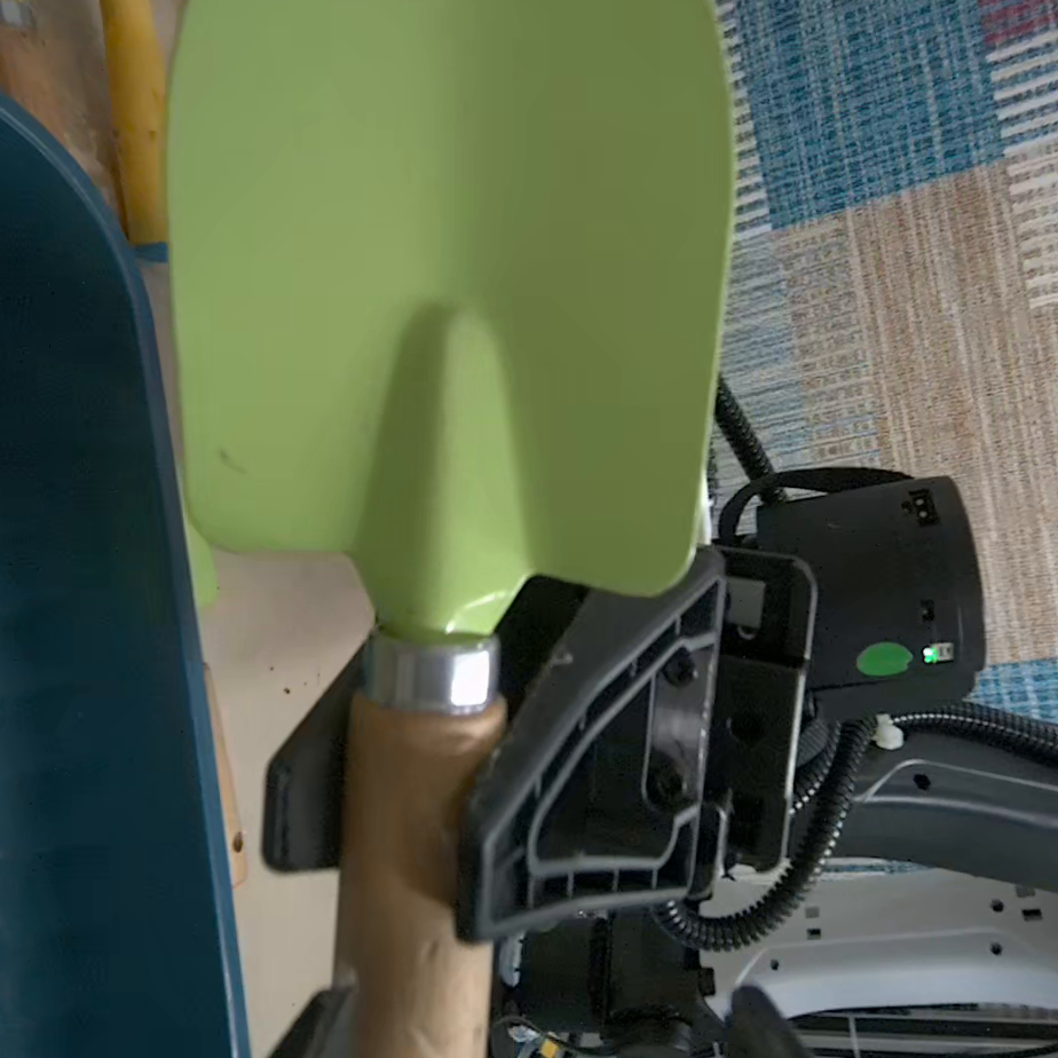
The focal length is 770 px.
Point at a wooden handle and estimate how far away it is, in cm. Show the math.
Pixel: (415, 755)
Endpoints: (341, 961), (491, 968)
Size in the image = sqrt((491 - 341)^2 + (968 - 961)^2) = 150 px
Real size ≈ 2.1 cm
Distance = focal length * real size / size in the image = 770 * 2.1 / 150 = 10.8 cm
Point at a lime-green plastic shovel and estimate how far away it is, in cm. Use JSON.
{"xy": [452, 120], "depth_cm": 9.2}
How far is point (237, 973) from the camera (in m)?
0.22
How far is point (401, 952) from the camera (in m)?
0.11
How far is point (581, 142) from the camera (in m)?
0.09
